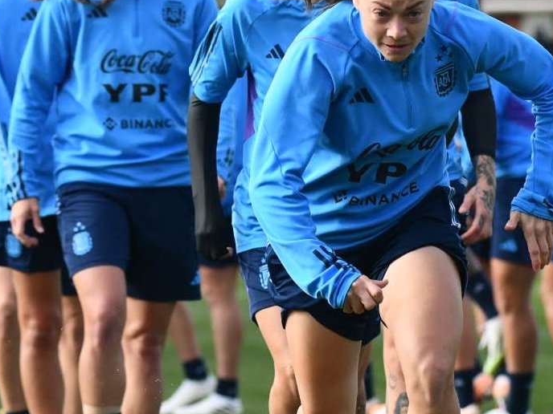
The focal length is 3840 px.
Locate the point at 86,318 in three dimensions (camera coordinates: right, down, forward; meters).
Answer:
(-0.66, 0.39, 13.29)

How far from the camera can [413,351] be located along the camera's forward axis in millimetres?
9901

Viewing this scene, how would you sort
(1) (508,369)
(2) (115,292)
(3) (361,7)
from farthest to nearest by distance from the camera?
(1) (508,369) → (2) (115,292) → (3) (361,7)

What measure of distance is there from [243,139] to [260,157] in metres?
2.53

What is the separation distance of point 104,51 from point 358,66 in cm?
339

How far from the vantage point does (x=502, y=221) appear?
19.6 meters

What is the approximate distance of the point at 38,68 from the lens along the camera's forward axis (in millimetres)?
13327

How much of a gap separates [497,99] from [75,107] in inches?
261

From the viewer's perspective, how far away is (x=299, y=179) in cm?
996

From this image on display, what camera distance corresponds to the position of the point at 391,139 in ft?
33.3

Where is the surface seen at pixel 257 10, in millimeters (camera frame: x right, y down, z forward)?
(-58, -604, 11754)

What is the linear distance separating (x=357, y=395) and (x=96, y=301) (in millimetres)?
2015

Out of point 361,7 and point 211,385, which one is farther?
point 211,385

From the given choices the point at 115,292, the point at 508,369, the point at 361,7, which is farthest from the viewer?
the point at 508,369

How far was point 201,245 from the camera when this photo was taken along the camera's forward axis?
38.6 ft

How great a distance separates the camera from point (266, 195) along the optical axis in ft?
32.9

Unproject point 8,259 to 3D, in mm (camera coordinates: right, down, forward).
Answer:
(-982, 193, 14085)

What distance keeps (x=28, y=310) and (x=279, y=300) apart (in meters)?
3.74

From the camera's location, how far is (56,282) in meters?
14.3

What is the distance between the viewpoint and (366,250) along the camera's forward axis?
10.4 m

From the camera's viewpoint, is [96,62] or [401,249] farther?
[96,62]

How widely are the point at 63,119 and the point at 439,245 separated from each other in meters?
3.40
